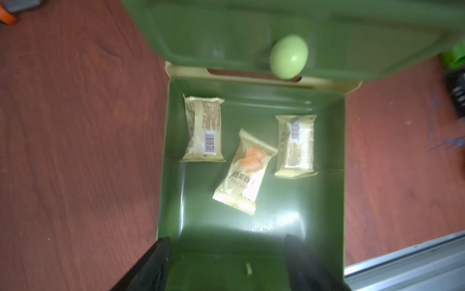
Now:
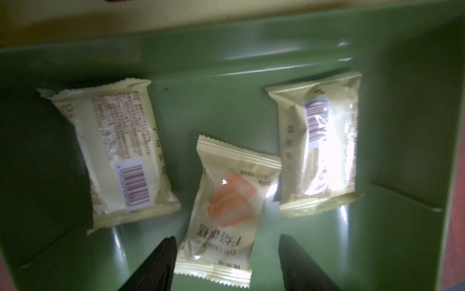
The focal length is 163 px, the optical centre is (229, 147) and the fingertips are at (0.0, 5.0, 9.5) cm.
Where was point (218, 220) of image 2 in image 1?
[244, 168]
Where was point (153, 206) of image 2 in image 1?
[215, 155]
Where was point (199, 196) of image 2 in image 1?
[235, 157]
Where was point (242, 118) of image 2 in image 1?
[261, 125]
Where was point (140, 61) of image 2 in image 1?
[221, 92]
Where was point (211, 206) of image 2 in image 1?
[242, 160]
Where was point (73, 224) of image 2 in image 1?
[174, 156]
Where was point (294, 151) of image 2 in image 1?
[284, 144]
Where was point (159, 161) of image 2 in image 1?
[221, 135]
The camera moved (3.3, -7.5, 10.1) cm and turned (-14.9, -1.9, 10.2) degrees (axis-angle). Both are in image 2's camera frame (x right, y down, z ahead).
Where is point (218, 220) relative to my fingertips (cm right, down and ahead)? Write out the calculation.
In image 1: (244, 168)
Lens distortion: small
Without the rotation = (244, 168) rotated by (14.9, 1.9, -10.2) degrees = (249, 122)
Shift in y = 122 − 220 = -98 px
Pixels from centre = 122 − 147 = -25 px
Depth = (focal length × move down − pixels from centre × move ahead) ÷ shift = (163 × (-7.5) − (-25) × 10.1) ÷ (-98) = (-1222.5 − (-252.5)) ÷ (-98) = -970 ÷ (-98) = 9.9 cm
Right of the camera ≈ -0.7 cm
Down from the camera ≈ 4.1 cm
From the fingertips = (right, down, depth) − fingertips = (-0.7, 4.1, 9.9) − (0.0, 5.0, 9.5) = (-0.7, -0.9, 0.4) cm
Is that point where the fingertips would close? maybe
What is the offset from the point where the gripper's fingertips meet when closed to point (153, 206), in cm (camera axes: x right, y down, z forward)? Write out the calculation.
In image 1: (215, 155)
Lens distortion: small
Without the rotation = (215, 155) rotated by (14.9, 1.9, -10.2) degrees = (218, 114)
Shift in y = 114 − 206 = -92 px
Pixels from centre = 114 − 147 = -33 px
Depth = (focal length × move down − pixels from centre × move ahead) ÷ shift = (163 × (-7.5) − (-33) × 10.1) ÷ (-92) = (-1222.5 − (-333.3)) ÷ (-92) = -889.2 ÷ (-92) = 9.7 cm
Right of the camera ≈ -4.5 cm
Down from the camera ≈ 3.3 cm
From the fingertips = (right, down, depth) − fingertips = (-4.5, 3.3, 9.7) − (0.0, 5.0, 9.5) = (-4.5, -1.7, 0.2) cm
Is that point where the fingertips would close? maybe
